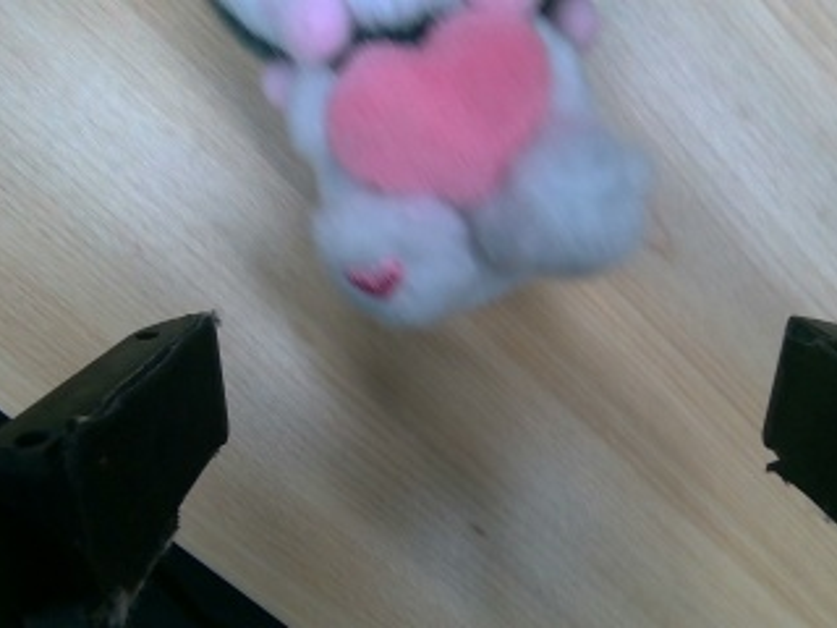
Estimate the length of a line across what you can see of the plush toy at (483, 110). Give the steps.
True span ≈ 4.1 cm
Edge pixels: (314, 170), (583, 75)
Span in the image = √((583 - 314)² + (170 - 75)²) = 285 px
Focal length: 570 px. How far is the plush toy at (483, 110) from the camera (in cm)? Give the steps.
Depth = focal length · true span / span in the image = 570 · 4.1 / 285 = 8.2 cm
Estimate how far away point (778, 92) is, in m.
0.122
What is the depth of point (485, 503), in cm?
14.1
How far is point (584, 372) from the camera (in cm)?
13.4
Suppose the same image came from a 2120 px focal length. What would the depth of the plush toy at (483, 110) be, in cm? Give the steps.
Depth = focal length · true span / span in the image = 2120 · 4.1 / 285 = 30.5 cm
